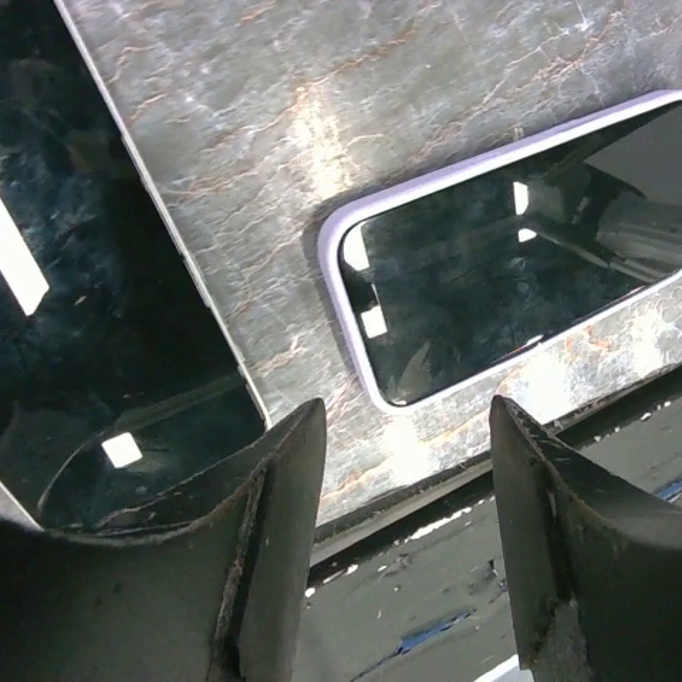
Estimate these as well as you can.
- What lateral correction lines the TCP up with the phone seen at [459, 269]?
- 1.7 cm to the right
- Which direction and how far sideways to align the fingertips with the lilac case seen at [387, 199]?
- 0.6 cm to the left
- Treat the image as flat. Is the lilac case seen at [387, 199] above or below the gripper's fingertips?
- above
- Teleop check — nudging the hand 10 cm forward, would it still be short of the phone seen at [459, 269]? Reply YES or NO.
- NO
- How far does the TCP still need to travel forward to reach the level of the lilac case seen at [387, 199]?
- approximately 5.8 cm
